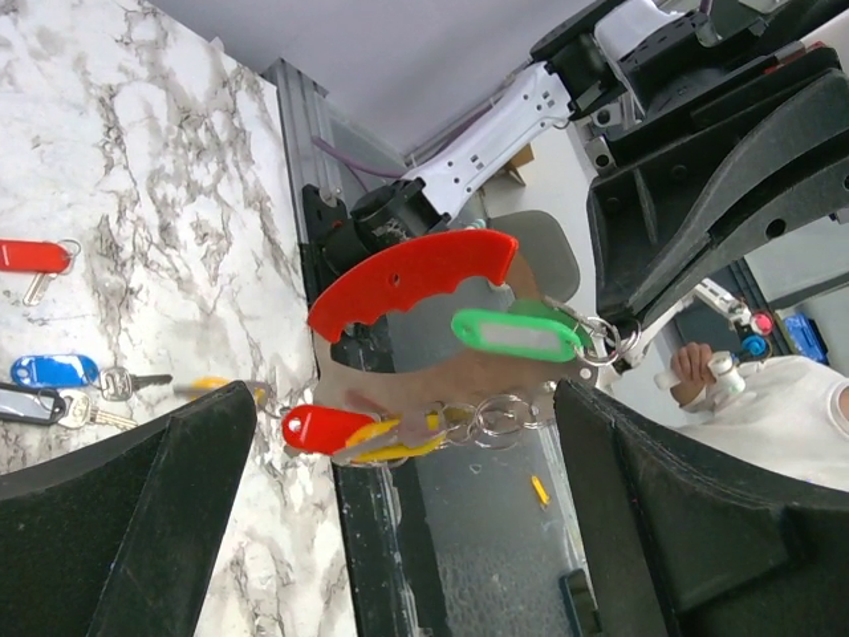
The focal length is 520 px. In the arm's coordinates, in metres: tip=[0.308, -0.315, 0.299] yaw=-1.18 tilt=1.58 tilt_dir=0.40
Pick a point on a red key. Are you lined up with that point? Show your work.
Red key: pixel (33, 258)
Spot straight below the gripper: (27, 574)
Gap right in the picture ≈ -0.082 m
Gap up in the picture ≈ 0.182 m
Picture right, in the arm's axes = (cos(yaw), sin(yaw)) = (cos(-1.18), sin(-1.18)) = (0.381, -0.925)
Picture up, in the arm's axes = (-sin(yaw), cos(yaw)) = (0.925, 0.381)
Move = gap right × picture right + gap up × picture up = -0.082 × (0.381, -0.925) + 0.182 × (0.925, 0.381) = (0.137, 0.145) m
New position = tip + move = (0.308, -0.315) + (0.137, 0.145) = (0.445, -0.170) m
Distance to move = √(0.137² + 0.145²) = 0.199 m
Lined up (within 0.02 m)? 0.199 ≥ 0.02, so no
